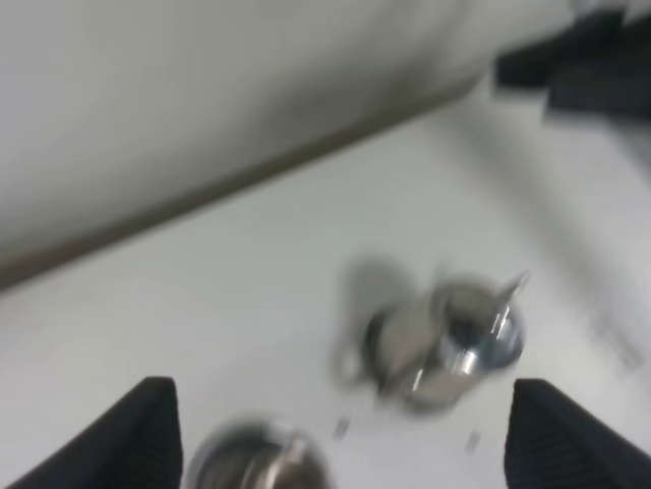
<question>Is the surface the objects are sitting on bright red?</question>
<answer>No, it's white.</answer>
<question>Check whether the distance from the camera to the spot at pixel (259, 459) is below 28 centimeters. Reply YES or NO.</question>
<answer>NO.</answer>
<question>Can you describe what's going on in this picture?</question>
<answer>This is a blurry, tilted view of a white surface that meets a pale wall. Two shiny metallic objects sit on the surface, one of them cut off by the bottom of the frame. Dark shapes intrude at the lower corners and the upper right.</answer>
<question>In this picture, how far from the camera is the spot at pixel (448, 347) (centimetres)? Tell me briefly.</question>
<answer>40.7 centimeters, roughly.</answer>
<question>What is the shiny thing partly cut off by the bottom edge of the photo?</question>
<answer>It looks like a rounded, shiny metal container, though it's too blurry to say exactly which kind.</answer>
